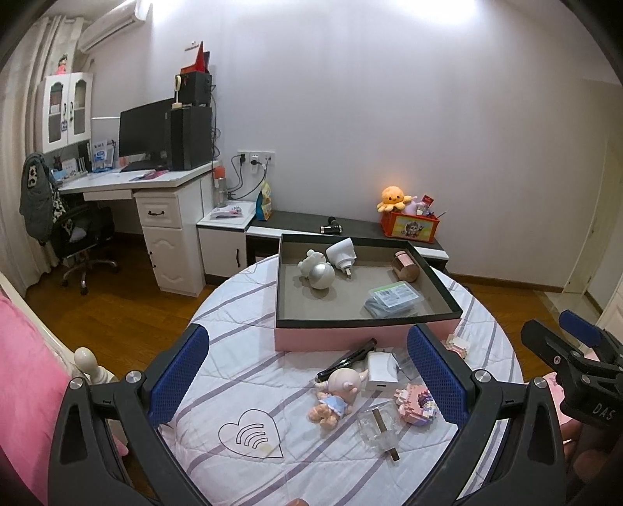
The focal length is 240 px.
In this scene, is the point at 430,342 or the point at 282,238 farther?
the point at 282,238

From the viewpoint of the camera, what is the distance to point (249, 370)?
0.27m

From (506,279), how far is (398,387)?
227.9 cm

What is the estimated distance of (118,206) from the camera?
167.4 centimetres

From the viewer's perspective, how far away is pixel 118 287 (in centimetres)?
131.1

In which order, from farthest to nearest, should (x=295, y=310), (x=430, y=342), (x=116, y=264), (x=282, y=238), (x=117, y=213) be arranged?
(x=117, y=213), (x=116, y=264), (x=282, y=238), (x=295, y=310), (x=430, y=342)

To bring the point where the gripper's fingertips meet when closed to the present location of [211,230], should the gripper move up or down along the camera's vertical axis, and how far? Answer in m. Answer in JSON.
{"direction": "up", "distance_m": 0.180}

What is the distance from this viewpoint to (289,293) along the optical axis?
403mm

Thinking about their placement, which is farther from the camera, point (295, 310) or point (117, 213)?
point (117, 213)

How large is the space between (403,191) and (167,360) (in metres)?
1.61

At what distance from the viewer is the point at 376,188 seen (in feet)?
4.77

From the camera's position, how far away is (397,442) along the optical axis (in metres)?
0.19

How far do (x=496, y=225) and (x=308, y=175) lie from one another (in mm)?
1529

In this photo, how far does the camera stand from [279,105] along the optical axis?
124.3cm

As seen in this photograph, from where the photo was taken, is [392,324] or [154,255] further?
[154,255]

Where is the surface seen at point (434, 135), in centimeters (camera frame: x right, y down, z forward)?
(81.9, -76.8, 123.0)

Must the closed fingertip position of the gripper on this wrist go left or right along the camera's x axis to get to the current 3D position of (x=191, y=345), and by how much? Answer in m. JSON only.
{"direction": "left", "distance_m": 0.047}

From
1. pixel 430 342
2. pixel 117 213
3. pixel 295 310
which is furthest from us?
pixel 117 213

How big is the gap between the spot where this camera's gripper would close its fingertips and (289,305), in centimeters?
25.5

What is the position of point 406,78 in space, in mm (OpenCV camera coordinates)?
(616, -1087, 1068)

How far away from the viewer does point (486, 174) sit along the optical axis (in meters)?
1.29

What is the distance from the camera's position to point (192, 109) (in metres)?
1.01

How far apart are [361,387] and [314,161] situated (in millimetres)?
1382

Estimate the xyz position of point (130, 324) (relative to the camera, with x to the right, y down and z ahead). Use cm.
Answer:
(-101.7, 39.7, 108.0)

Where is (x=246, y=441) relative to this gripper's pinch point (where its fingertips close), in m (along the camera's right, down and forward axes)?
(-0.061, 0.157, 0.057)

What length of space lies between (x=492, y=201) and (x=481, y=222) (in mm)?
186

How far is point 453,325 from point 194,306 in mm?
1344
